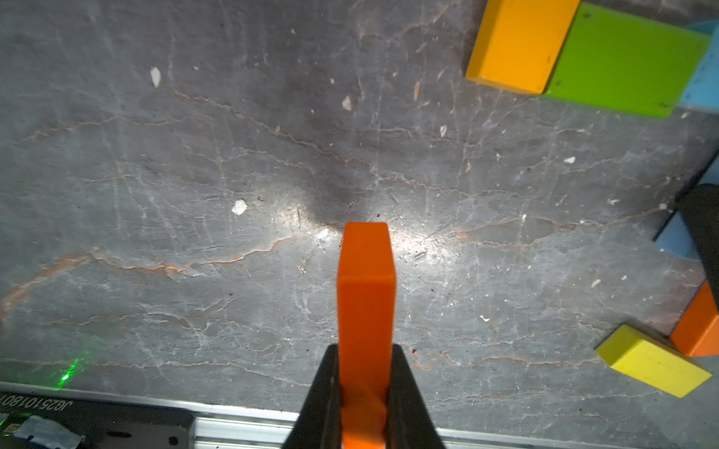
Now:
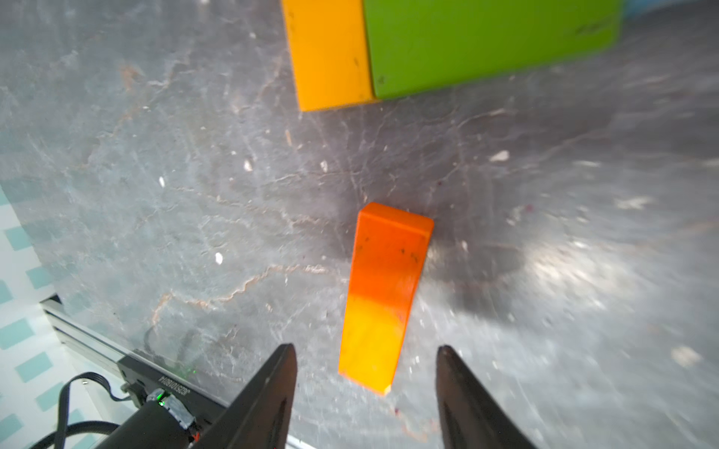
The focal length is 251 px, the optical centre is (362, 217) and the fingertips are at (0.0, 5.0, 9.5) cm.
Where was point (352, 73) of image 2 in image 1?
[541, 67]
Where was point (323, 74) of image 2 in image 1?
[515, 55]
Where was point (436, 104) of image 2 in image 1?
[551, 111]
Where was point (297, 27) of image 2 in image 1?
[514, 8]
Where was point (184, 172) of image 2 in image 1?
[222, 78]
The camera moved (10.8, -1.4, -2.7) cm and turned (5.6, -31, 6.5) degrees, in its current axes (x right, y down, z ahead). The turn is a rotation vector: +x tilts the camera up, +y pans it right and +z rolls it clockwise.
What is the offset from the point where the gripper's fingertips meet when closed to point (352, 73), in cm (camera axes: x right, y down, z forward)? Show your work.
Same point in image 1: (541, 67)
Lens distortion: small
With the camera's turn undone = (541, 67) rotated by (-5.6, 31, -6.5) degrees = (841, -60)
Parallax in x = 841 - 352 = 489 px
Pixels from centre = 841 - 362 = 479 px
Depth = (focal length · move right - pixels from centre · move ahead) / parallax = (251 · 10.8 - 479 · (-2.7)) / 489 = (2710.8 - (-1293.3)) / 489 = 4004.1 / 489 = 8.2 cm
Right of the camera ≈ -0.3 cm
Down from the camera ≈ -4.4 cm
Offset = (right, down, depth) - fingertips = (-0.3, -4.4, 8.2) - (0.0, 5.0, 9.5) = (-0.3, -9.4, -1.3) cm
Would closing now pinch that exact spot? no
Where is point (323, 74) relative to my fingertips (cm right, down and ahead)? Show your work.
Same point in image 1: (515, 55)
Lens distortion: small
With the camera's turn undone = (515, 55) rotated by (-5.6, 31, -6.5) degrees = (759, -48)
Parallax in x = 759 - 323 = 436 px
Pixels from centre = 759 - 362 = 397 px
Depth = (focal length · move right - pixels from centre · move ahead) / parallax = (251 · 10.8 - 397 · (-2.7)) / 436 = (2710.8 - (-1071.9)) / 436 = 3782.7 / 436 = 8.7 cm
Right of the camera ≈ -1.3 cm
Down from the camera ≈ -4.6 cm
Offset = (right, down, depth) - fingertips = (-1.3, -4.6, 8.7) - (0.0, 5.0, 9.5) = (-1.3, -9.6, -0.8) cm
Would closing now pinch that exact spot? no
